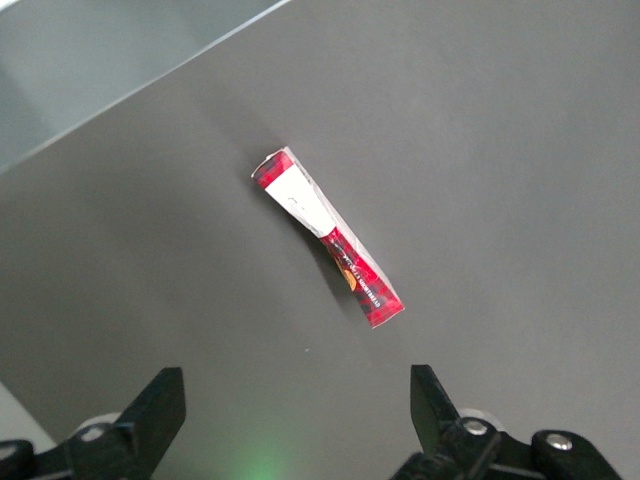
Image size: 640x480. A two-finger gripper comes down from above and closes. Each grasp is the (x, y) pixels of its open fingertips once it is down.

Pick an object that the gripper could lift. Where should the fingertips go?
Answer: [[318, 249], [351, 225]]

